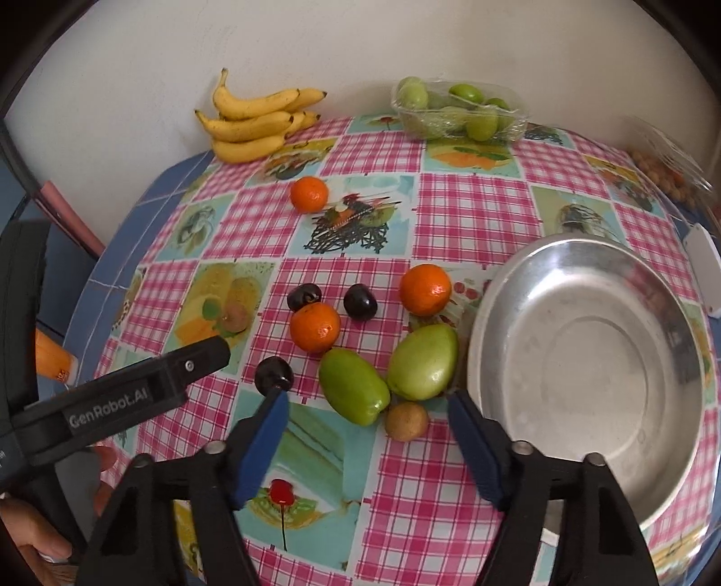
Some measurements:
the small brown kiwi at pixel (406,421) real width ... 2.6cm
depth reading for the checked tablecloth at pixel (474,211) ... 23.8cm
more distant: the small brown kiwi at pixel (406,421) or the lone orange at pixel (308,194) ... the lone orange
